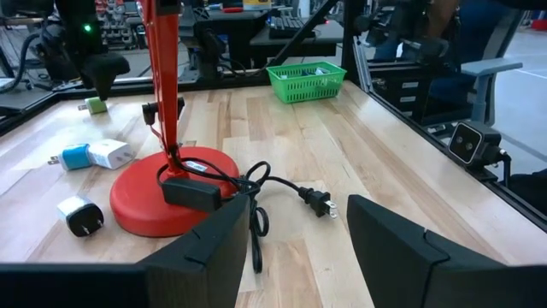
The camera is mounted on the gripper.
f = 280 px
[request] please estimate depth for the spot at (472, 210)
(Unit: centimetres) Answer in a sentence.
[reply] Looking through the camera, the spot at (472, 210) is about 29.3 centimetres away.
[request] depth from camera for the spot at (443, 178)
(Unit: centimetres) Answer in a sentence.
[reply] The photo places the spot at (443, 178) at a depth of 34.4 centimetres.
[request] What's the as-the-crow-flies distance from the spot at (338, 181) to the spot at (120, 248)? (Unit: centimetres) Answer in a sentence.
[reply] The real-world distance between the spot at (338, 181) and the spot at (120, 248) is approximately 24.7 centimetres.
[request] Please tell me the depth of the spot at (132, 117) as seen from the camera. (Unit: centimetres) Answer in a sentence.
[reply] The spot at (132, 117) appears at a camera distance of 55.1 centimetres.
